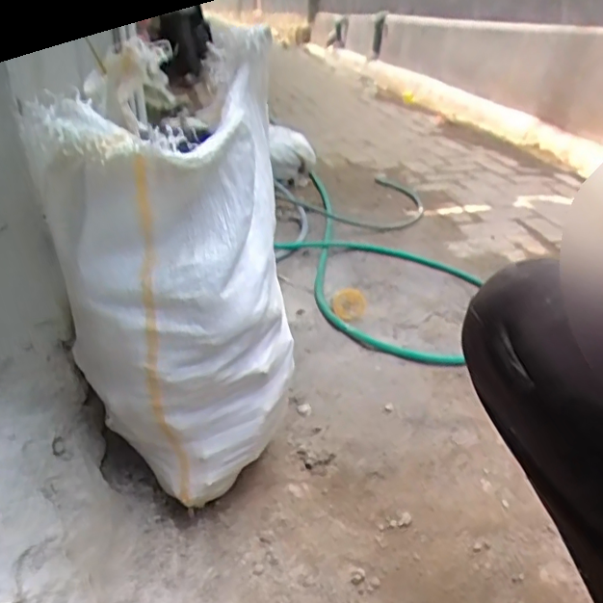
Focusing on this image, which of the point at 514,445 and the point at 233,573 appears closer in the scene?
the point at 514,445

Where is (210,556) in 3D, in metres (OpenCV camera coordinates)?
(-0.110, 0.309, 0.685)

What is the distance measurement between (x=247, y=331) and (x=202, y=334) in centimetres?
5.2

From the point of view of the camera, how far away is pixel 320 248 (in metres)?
1.519

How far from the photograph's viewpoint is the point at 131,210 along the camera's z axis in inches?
21.75

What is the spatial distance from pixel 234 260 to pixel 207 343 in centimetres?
9.5

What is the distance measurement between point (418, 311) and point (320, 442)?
44.3cm

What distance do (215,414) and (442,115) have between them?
6.384 feet

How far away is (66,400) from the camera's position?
74.2cm

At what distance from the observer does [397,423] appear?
944 millimetres

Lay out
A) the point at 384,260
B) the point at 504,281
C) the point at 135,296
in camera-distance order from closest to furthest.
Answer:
the point at 504,281 → the point at 135,296 → the point at 384,260

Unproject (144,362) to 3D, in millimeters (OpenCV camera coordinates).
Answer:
(-171, 67, 616)

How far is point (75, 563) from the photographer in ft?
1.823

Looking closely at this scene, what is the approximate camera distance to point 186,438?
0.680 meters

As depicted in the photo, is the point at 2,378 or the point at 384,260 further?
the point at 384,260

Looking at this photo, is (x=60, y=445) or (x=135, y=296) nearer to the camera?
(x=135, y=296)

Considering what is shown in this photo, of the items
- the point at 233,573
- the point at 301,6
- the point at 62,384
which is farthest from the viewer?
the point at 301,6

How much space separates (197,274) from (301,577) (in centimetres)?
38.6

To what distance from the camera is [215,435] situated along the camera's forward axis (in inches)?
27.22

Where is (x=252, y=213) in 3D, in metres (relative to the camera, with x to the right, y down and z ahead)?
(-0.053, -0.097, 0.621)

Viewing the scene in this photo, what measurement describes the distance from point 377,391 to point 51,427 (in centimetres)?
53.7

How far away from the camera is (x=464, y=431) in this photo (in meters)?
0.925

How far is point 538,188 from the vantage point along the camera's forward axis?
5.737 ft
